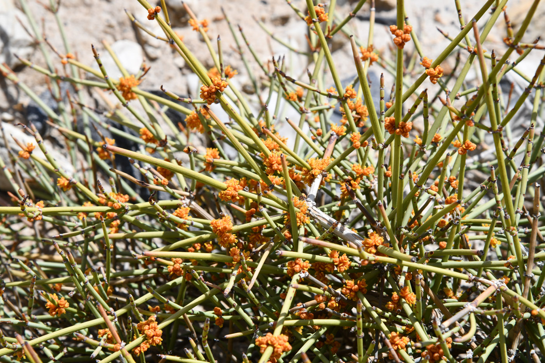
What's the straight distance from the orange flower cluster at (275, 343) over to the white rock at (125, 58)? Reply in plain English. Best guess: 25 cm.
From this vantage point, how far off is the white rock at (125, 58)? Reply in plain English. 37 cm, roughly.
